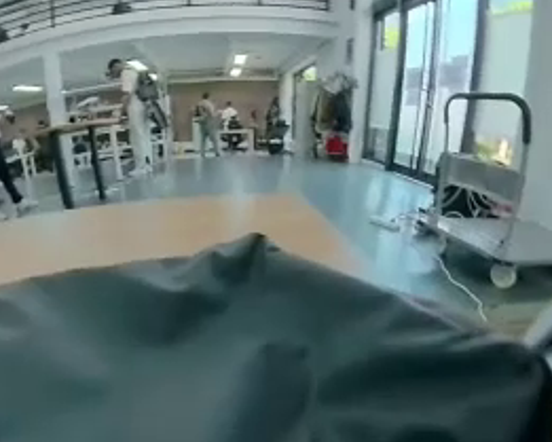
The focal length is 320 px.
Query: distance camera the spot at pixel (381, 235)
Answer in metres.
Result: Approximately 2.11 metres.
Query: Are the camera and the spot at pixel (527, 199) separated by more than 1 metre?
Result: Yes.
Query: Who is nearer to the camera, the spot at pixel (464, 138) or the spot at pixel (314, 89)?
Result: The spot at pixel (464, 138).
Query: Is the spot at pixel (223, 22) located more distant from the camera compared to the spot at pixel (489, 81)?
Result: Yes.
